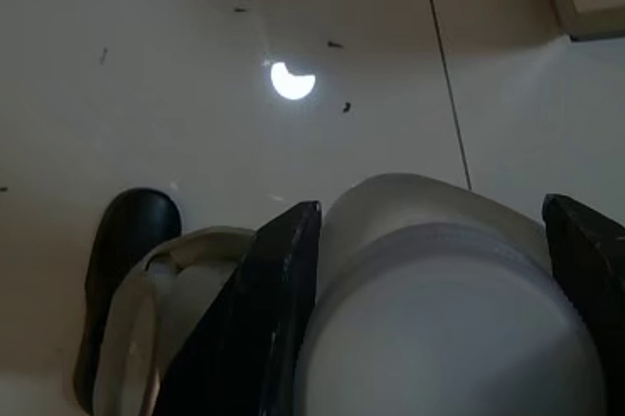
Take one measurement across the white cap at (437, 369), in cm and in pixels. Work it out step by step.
Actual size: about 3.4 cm
Opposite edges: (302, 348), (605, 397)
Size in the image = sqrt((605 - 302)^2 + (397 - 348)^2) = 307 px
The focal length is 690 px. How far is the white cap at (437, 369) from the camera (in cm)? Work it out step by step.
Distance from the camera = focal length * actual size / size in the image = 690 * 3.4 / 307 = 7.6 cm
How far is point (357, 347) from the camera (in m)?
0.074
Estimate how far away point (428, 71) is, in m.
0.737
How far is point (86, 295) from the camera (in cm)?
59.1
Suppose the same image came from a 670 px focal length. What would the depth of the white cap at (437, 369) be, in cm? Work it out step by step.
Distance from the camera = focal length * actual size / size in the image = 670 * 3.4 / 307 = 7.4 cm
